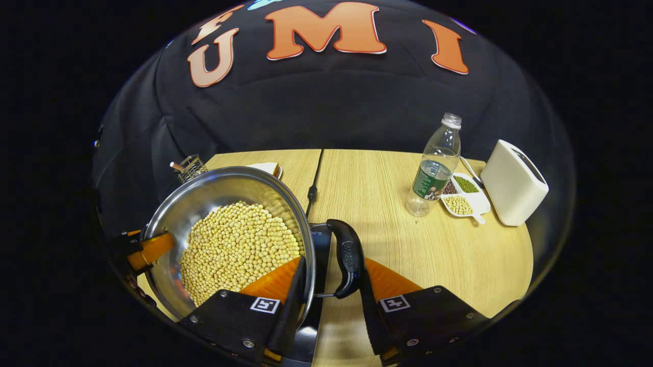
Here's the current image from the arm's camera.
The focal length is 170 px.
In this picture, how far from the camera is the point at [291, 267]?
0.123 m.
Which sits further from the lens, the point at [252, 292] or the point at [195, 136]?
The point at [195, 136].
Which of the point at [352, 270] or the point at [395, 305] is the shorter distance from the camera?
The point at [395, 305].
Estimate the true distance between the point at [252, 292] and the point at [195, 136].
0.875 m.
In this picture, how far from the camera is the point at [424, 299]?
0.060 m.
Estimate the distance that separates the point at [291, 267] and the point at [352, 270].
0.048 m.
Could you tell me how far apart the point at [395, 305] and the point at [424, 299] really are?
0.017 m.
